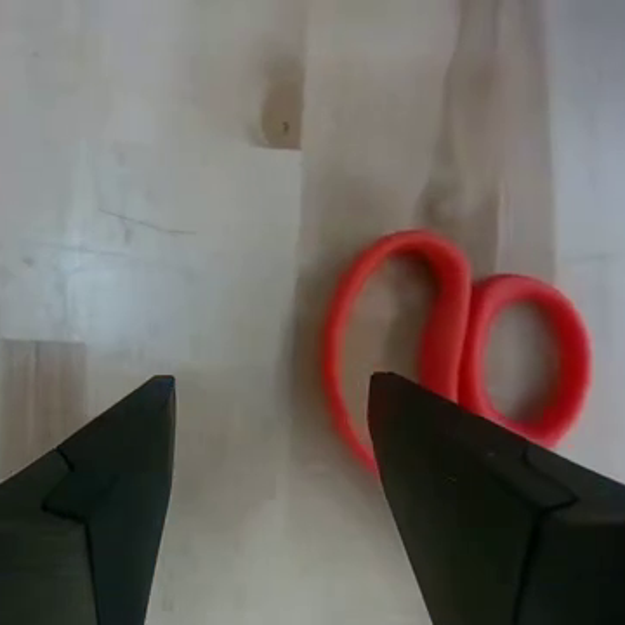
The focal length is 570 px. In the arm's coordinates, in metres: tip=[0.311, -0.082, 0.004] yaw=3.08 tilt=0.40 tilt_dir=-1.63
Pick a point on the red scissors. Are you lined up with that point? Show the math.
Red scissors: at (467, 306)
Spot straight below the gripper: (280, 394)
Gap right in the picture ≈ 0.041 m
Gap up in the picture ≈ 0.020 m
Picture right, in the arm's axes = (cos(yaw), sin(yaw)) = (cos(3.08), sin(3.08)) = (-0.998, 0.062)
Picture up, in the arm's axes = (-sin(yaw), cos(yaw)) = (-0.062, -0.998)
Move = gap right × picture right + gap up × picture up = 0.041 × (-0.998, 0.062) + 0.020 × (-0.062, -0.998) = (-0.042, -0.017) m
Goal = tip + move = (0.311, -0.082) + (-0.042, -0.017) = (0.269, -0.099) m
Distance to move = √((-0.042)² + (-0.017)²) = 0.045 m
Lined up (within 0.02 m)? 0.045 ≥ 0.02, so no
